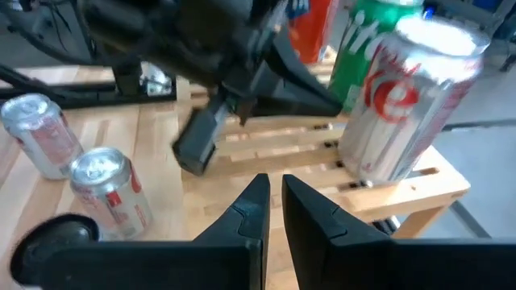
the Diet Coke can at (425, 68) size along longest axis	5.2 inches
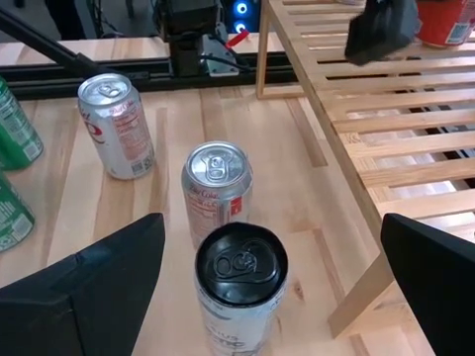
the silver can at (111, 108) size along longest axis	5.0 inches
